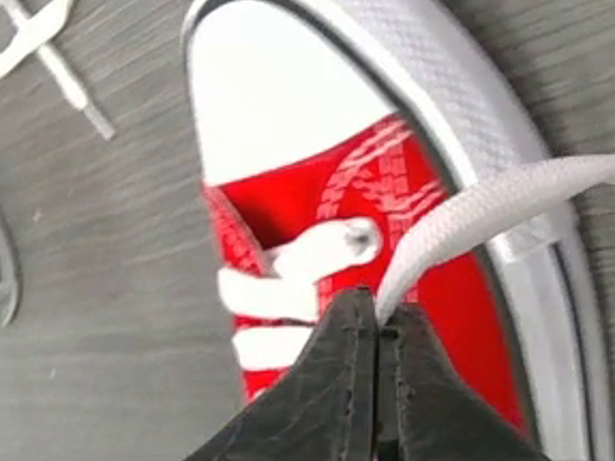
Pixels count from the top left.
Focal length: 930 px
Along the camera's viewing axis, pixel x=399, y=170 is 7.4 inches out.
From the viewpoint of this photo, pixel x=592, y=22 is 7.5 inches away.
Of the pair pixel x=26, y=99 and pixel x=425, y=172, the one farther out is pixel x=26, y=99.
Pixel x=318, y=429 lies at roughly 3.6 inches from the camera.
